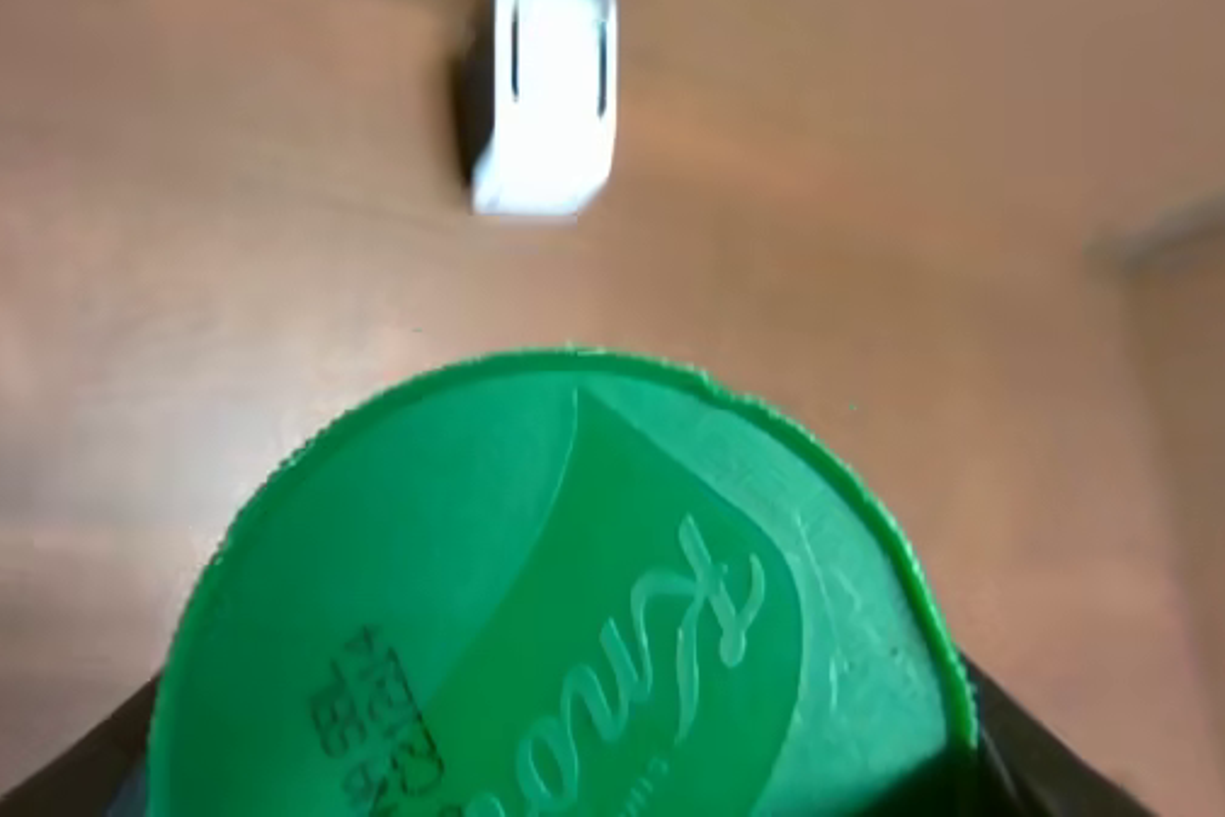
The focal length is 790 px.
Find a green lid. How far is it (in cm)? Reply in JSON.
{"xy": [563, 602], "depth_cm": 6.9}
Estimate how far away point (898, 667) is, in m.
0.067
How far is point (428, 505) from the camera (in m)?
0.071
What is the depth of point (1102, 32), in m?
0.587
